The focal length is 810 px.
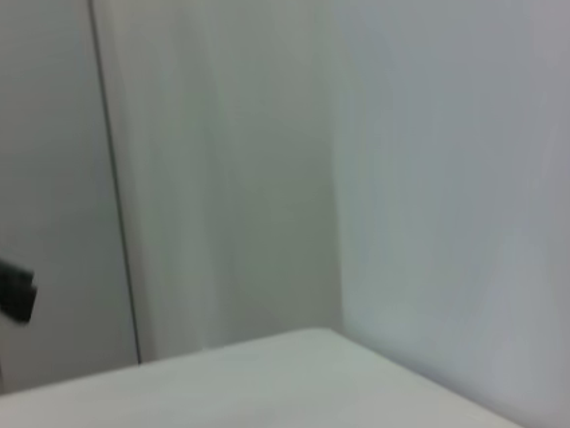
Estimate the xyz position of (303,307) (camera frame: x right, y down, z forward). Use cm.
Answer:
(2.9, 14.7, 126.2)

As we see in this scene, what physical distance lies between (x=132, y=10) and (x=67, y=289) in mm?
650

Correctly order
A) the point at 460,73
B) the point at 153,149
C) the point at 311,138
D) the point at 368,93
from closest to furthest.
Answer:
the point at 460,73 < the point at 368,93 < the point at 311,138 < the point at 153,149

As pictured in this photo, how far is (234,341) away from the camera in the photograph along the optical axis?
1495mm

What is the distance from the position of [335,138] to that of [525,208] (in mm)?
274

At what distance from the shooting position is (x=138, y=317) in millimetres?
1914

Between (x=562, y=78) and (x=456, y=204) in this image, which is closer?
(x=562, y=78)

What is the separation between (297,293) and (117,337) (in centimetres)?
79.9

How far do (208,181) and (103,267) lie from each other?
21.13 inches

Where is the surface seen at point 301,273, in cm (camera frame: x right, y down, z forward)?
(2.5, 9.1, 124.9)

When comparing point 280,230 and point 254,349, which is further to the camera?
point 280,230

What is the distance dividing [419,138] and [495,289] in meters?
0.15

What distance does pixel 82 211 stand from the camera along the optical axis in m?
1.84

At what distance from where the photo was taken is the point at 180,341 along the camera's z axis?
1.73 m

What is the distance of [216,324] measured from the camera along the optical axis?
1547 mm

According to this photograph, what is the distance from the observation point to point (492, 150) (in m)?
0.66

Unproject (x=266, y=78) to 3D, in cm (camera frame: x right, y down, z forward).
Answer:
(-2.9, -20.7, 124.9)

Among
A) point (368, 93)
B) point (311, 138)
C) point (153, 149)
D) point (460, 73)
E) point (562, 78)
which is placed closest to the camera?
point (562, 78)

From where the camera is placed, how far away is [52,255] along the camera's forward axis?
182.3 cm

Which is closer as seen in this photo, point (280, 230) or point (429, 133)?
point (429, 133)

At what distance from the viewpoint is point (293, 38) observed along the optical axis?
117.0 centimetres

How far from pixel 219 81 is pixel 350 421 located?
805mm

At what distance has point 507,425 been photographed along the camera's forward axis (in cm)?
67.1
